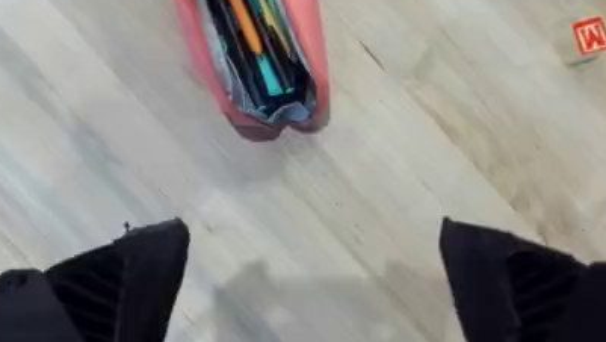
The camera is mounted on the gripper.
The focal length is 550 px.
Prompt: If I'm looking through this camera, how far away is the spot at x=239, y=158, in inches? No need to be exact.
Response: Approx. 19 in

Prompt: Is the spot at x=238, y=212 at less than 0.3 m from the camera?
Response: No

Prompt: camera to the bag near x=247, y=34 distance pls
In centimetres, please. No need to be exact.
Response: Approx. 45 cm

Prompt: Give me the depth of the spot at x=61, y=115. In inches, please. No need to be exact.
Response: Approx. 19 in

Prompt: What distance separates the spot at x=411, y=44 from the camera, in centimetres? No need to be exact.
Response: Approx. 50 cm

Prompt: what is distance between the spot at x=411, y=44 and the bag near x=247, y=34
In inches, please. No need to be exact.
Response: Approx. 6 in

